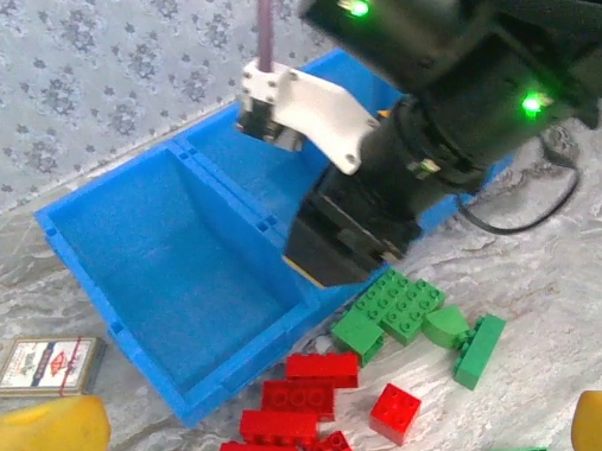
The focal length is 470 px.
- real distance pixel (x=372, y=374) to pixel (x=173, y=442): 18.7 cm
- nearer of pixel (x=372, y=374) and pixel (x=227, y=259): pixel (x=372, y=374)
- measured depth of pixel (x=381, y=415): 36.4 cm
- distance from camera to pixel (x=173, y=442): 40.9 cm
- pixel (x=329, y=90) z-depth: 26.8 cm
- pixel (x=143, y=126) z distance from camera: 70.4 cm
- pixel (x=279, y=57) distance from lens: 77.2 cm
